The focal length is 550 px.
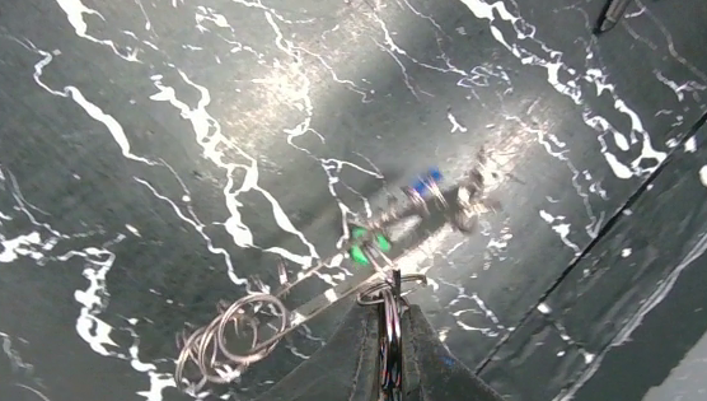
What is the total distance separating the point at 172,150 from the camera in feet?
1.155

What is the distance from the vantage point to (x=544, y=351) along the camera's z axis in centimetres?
38.6

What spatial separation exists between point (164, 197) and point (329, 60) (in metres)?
0.136

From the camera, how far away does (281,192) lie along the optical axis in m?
0.360

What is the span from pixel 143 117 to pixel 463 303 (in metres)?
0.239

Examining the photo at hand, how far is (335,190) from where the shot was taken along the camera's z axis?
14.36 inches

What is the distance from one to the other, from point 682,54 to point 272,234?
0.328 m

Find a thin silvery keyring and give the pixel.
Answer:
(392, 293)

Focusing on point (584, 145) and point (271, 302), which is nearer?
point (271, 302)

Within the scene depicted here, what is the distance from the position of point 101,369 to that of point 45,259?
75mm

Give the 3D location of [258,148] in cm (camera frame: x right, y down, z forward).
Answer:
(-5.9, -3.2, 35.9)

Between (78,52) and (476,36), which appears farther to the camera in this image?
(476,36)

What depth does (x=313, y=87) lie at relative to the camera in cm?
36.4

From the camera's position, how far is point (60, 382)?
1.119 ft

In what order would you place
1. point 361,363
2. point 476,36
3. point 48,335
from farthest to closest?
point 476,36 → point 48,335 → point 361,363

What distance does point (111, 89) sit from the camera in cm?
34.8

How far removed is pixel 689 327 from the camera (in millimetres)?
398

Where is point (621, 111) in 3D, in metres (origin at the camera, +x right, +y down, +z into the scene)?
(0.196, -0.065, 0.392)
